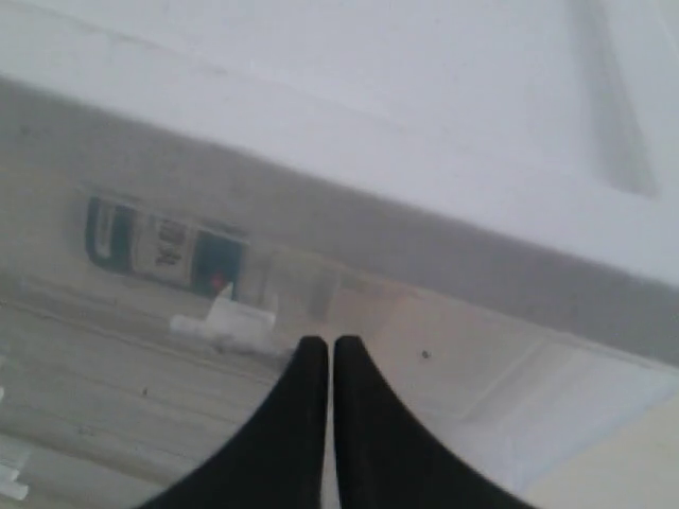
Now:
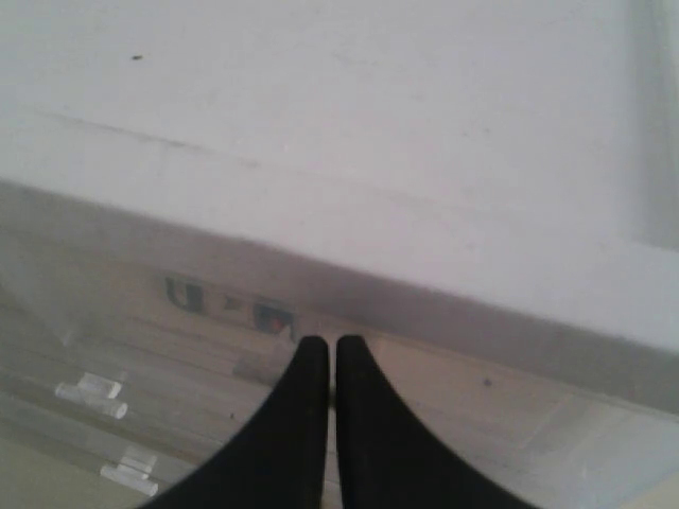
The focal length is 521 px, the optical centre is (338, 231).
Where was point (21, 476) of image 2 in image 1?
out of view
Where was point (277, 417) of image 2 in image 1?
on the gripper
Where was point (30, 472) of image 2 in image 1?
out of view
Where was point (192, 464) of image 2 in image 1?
[93, 462]
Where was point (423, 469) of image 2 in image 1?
on the gripper
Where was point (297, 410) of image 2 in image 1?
on the gripper
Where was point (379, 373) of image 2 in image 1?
on the gripper
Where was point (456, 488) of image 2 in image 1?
on the gripper
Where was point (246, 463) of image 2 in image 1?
on the gripper
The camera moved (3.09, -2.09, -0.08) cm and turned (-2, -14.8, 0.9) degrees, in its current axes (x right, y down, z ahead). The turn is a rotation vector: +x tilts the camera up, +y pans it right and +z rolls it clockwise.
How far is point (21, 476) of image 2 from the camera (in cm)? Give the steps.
In image 1: out of view, so can't triangulate
Estimated depth ≈ 28.2 cm
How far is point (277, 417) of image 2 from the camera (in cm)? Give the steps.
In image 1: it moves with the camera, so can't triangulate
Estimated depth ≈ 8.2 cm
